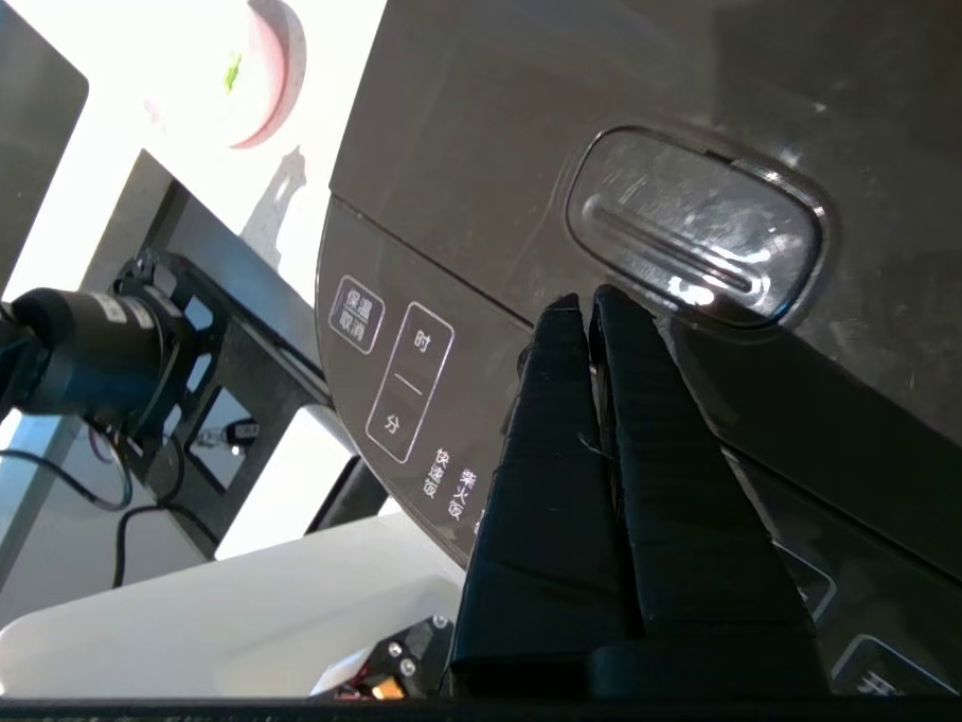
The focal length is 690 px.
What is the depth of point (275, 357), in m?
0.489
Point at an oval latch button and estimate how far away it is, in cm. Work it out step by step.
Location: (694, 226)
Endpoints: (659, 292), (724, 161)
Apparent size = √((724 - 659)² + (292 - 161)²) = 146 px
Physical size ≈ 3.0 cm
Distance from the camera = focal length × physical size / apparent size = 690 × 3.0 / 146 = 14.2 cm
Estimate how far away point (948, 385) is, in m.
0.126
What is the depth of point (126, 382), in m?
0.490
